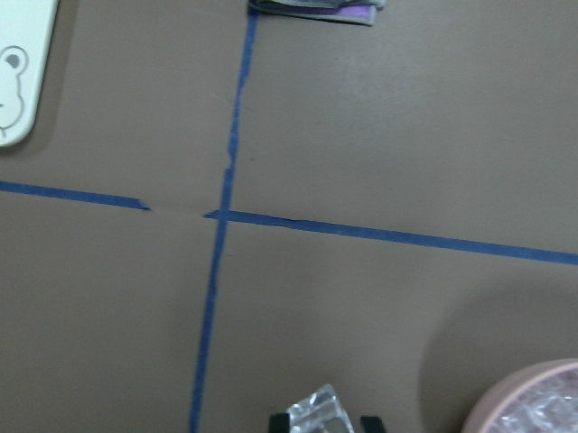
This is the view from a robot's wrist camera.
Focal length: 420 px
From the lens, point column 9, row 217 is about 0.42 m away.
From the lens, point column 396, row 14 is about 0.41 m away.
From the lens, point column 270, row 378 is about 0.38 m away.
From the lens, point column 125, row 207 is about 0.41 m away.
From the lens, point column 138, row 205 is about 0.41 m away.
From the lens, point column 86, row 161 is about 0.42 m away.
